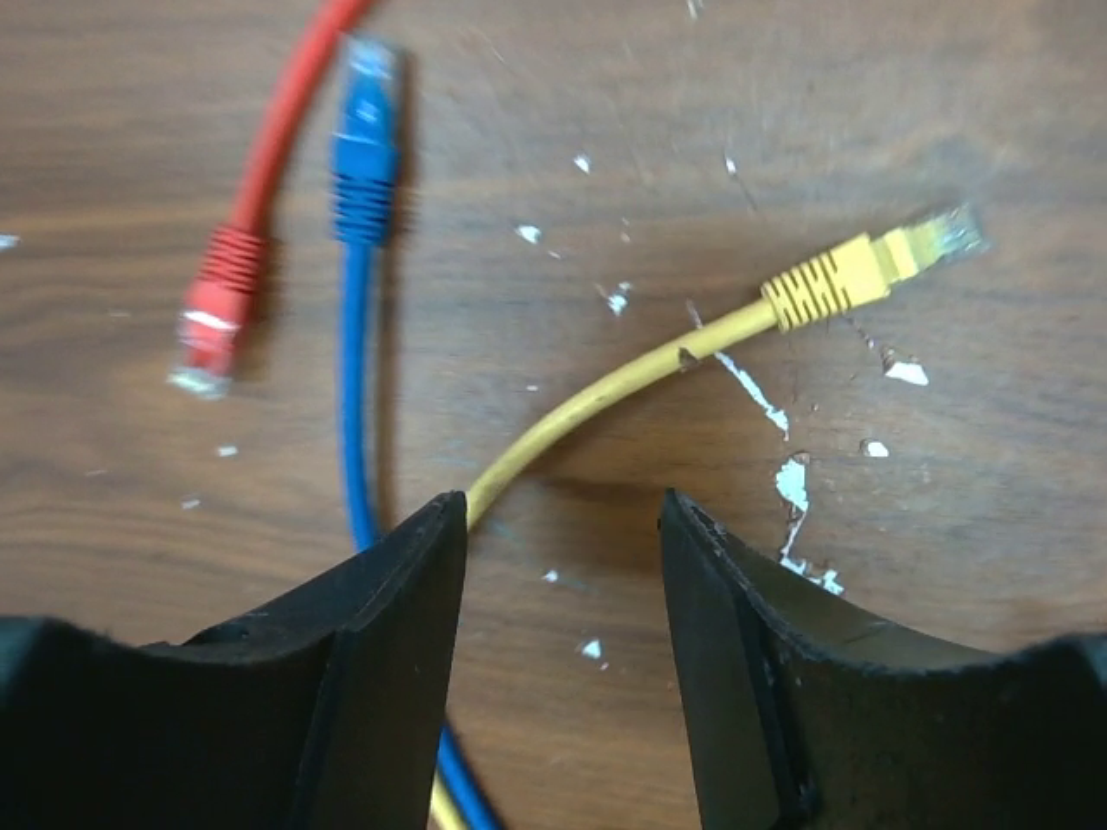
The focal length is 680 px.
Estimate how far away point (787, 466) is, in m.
0.16
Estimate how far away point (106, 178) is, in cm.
17.6
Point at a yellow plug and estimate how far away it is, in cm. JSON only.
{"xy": [851, 275], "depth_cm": 14.2}
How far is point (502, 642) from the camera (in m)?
0.19
